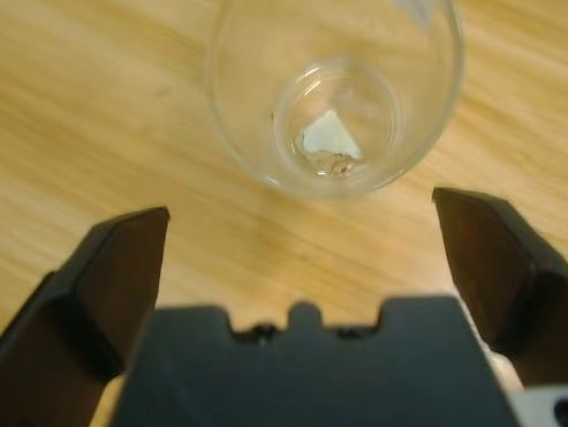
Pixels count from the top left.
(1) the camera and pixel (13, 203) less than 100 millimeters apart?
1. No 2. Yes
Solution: 1
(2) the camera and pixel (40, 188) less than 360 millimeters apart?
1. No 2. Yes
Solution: 2
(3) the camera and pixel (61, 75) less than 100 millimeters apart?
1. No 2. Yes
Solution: 1
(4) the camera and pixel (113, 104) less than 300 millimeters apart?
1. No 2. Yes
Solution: 2
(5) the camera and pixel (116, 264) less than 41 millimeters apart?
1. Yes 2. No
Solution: 2
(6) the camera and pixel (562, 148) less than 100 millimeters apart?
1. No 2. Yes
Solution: 1
